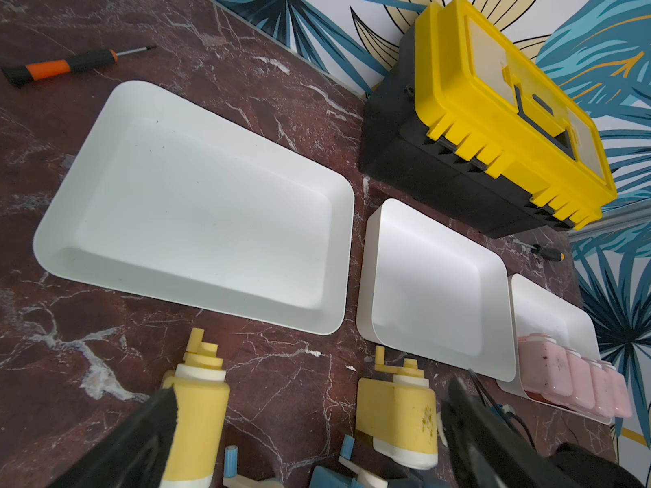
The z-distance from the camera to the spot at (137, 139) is 274 mm.
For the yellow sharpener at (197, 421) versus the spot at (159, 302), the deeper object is the spot at (159, 302).
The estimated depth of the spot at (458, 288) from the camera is 468 mm.
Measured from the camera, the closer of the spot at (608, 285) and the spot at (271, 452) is the spot at (271, 452).
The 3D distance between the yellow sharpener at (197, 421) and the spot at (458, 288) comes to 424 mm.
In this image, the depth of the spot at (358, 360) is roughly 339 mm.
